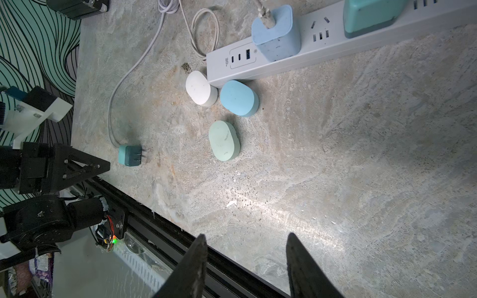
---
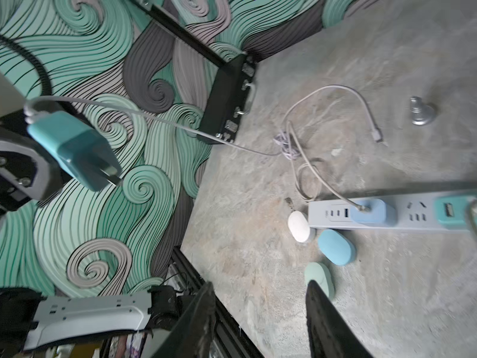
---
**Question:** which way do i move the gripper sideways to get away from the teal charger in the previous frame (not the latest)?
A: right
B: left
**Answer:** B

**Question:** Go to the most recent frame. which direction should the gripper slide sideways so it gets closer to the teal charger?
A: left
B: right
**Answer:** A

